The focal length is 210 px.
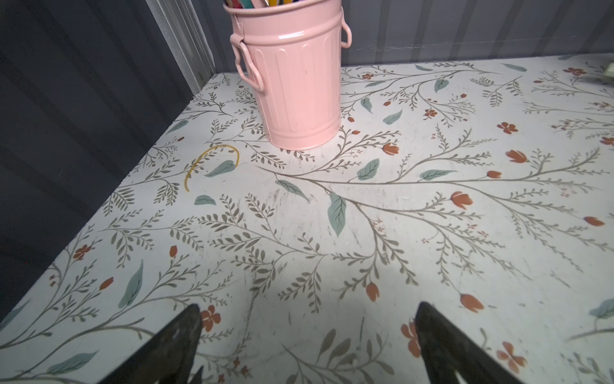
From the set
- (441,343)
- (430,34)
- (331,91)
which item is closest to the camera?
(441,343)

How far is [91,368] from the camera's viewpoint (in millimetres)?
131

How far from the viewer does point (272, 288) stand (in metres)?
0.147

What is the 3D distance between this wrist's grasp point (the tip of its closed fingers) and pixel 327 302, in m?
0.049

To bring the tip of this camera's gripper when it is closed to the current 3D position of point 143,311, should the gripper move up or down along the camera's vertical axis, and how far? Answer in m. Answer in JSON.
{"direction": "down", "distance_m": 0.026}

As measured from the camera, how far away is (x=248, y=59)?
0.551 feet

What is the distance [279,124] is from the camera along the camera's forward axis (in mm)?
211

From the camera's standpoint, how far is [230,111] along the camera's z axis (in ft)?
0.963

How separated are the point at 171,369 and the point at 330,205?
0.443 feet

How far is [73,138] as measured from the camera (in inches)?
9.26

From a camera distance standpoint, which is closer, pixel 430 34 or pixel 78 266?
pixel 78 266

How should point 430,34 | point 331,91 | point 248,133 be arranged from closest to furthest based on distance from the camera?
point 331,91, point 248,133, point 430,34

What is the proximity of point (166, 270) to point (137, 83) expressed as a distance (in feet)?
0.897

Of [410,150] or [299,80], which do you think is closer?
[299,80]

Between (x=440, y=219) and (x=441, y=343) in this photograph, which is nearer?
(x=441, y=343)

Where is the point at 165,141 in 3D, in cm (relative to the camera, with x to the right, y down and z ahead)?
(-17.8, -5.9, 27.0)

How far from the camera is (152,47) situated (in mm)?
321

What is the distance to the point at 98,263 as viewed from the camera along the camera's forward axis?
17.6 cm

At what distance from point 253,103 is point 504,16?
1.197 ft

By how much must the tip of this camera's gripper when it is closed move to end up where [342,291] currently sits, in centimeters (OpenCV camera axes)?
(2.4, 1.0, 4.7)

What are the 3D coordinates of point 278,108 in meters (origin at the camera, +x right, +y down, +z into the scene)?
(-0.027, -0.072, 0.198)

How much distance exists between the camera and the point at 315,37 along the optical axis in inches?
6.29

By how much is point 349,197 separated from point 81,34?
1.101 feet

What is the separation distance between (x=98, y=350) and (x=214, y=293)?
0.246ft

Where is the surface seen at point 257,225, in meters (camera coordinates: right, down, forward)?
(-0.041, 0.026, 0.179)

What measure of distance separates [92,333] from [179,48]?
0.370m

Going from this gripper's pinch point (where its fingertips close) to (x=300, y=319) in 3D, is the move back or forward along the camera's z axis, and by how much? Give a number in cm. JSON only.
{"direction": "forward", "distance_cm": 4.0}
